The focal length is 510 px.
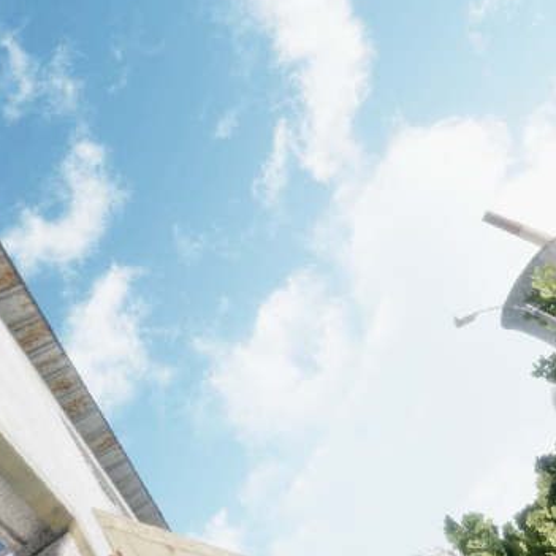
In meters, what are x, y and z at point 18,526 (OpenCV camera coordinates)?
(-0.93, 0.89, 1.66)

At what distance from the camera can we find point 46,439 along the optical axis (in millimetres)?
2749

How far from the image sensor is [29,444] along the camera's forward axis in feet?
6.73

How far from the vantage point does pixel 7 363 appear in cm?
313

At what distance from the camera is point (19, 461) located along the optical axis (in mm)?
1498

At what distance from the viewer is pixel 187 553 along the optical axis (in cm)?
221

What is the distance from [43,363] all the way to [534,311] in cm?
1836

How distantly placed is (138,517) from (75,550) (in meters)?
8.21

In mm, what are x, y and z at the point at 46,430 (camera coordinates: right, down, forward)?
(-1486, 978, 3044)

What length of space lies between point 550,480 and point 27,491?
3533 cm

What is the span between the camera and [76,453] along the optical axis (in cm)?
424

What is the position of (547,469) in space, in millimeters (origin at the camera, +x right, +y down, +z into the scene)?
(16201, 11884, 32262)

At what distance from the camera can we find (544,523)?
34.1 meters

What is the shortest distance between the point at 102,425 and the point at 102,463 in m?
0.87

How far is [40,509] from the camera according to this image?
5.41 feet

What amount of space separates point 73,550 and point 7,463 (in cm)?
48

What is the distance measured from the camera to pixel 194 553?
227cm
